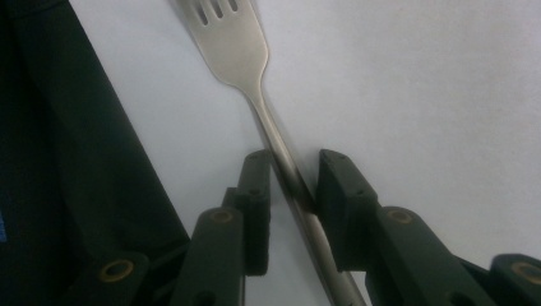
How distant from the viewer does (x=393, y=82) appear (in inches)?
4.19

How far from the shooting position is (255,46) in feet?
0.339

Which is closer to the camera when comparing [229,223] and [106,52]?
[229,223]

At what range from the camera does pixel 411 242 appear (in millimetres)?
58

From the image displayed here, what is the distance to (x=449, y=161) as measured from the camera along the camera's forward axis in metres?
0.111

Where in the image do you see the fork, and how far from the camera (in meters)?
(232, 38), 0.103 meters

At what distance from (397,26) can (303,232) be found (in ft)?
0.290

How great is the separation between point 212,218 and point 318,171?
57mm

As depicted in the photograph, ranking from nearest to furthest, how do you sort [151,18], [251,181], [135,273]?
[135,273] < [251,181] < [151,18]

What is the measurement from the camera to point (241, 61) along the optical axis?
4.10 inches

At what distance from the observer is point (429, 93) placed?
0.107m

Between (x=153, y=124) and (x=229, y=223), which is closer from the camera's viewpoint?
(x=229, y=223)

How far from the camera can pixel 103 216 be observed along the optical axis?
0.375 ft

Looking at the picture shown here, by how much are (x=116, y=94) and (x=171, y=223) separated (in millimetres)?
55

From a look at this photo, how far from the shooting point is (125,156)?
0.109m

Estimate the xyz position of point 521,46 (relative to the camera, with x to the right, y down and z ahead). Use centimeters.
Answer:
(9.5, -4.0, 10.5)

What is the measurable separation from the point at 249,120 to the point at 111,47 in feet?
0.190

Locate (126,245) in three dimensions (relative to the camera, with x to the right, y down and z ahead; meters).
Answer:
(-0.059, 0.038, 0.114)
